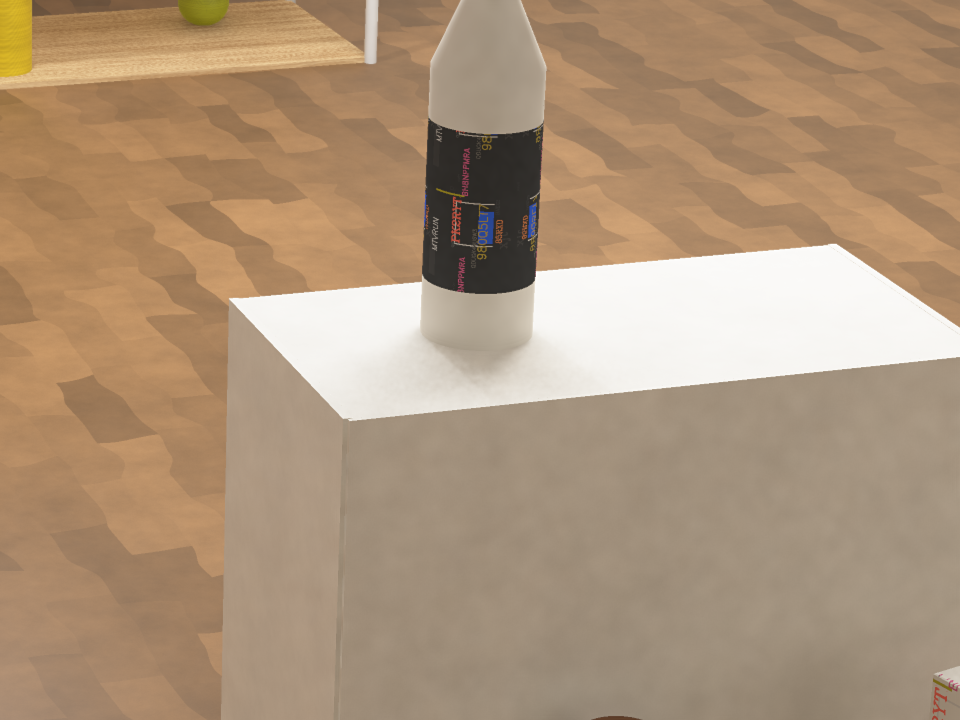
please estimate depth for the surface at <297, 588>
Report lengths in m. Answer in JSON.
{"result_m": 2.30}

distance from camera to the surface at <446, 263>? Report lengths in m. Answer in JSON.
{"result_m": 2.29}

Give the depth of the surface at <210, 633> relative to the camera. Report lengths in m. Answer in JSON.
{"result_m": 2.68}

Let me know whether the surface at <742, 685> is farther from the camera than 1 m. Answer in JSON.
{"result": true}

What's the depth to the surface at <926, 399>? Report lengths in m. Answer in JSON.
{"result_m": 2.34}

camera to the surface at <692, 273> distance pls
Report lengths in m. Answer in JSON.
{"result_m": 2.47}

Tell me the distance from the camera to the surface at <399, 718>. Report lengths in m. Answer in JSON.
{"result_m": 2.27}

